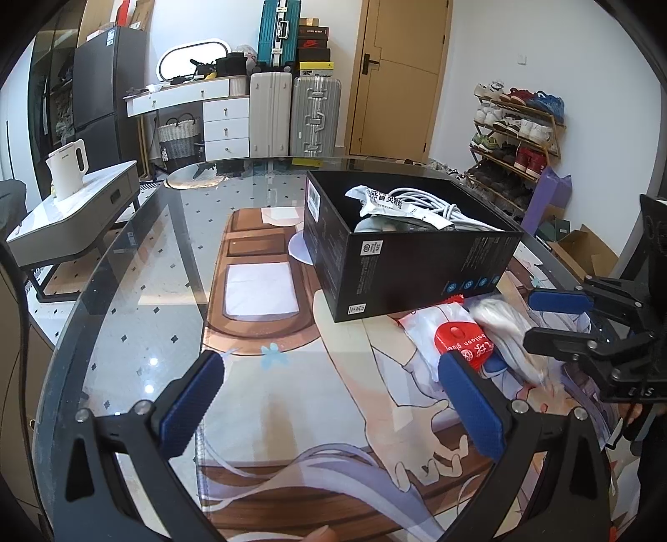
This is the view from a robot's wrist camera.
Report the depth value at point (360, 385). Maybe 14.7 centimetres.
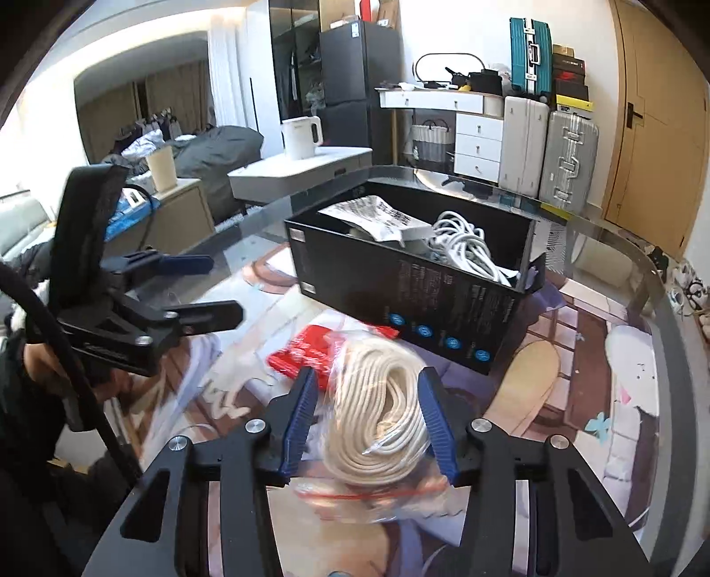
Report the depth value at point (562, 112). Maybe 101.9 centimetres.
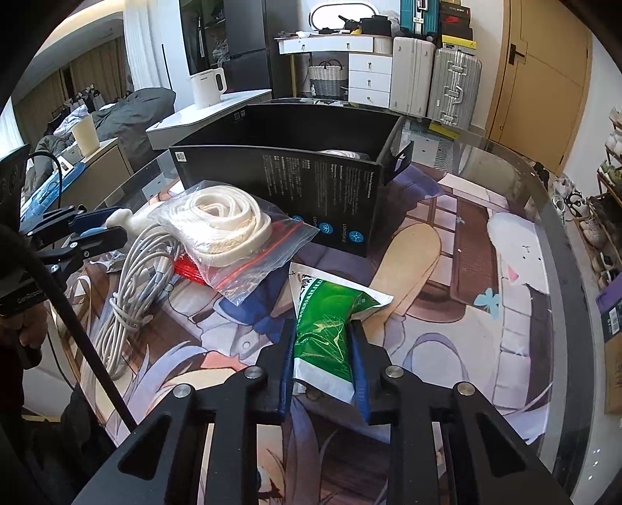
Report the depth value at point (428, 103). Maybe 133.6 centimetres.
